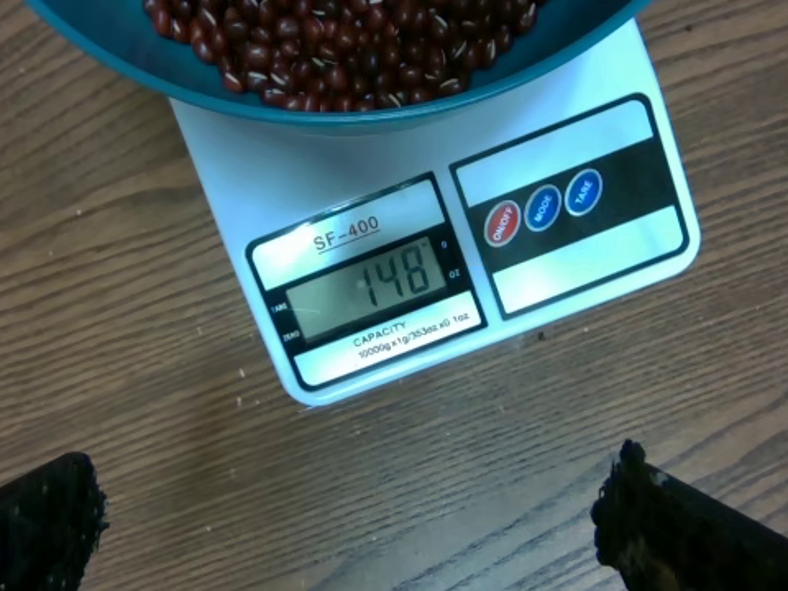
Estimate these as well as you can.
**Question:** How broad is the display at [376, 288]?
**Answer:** approximately 1.8 cm

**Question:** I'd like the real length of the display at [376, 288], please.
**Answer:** approximately 5.1 cm

